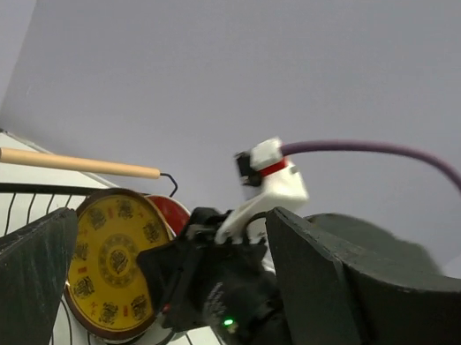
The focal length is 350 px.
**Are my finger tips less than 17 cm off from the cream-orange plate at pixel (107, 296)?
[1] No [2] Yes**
[1]

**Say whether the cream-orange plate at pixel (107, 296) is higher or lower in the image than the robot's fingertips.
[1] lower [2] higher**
[1]

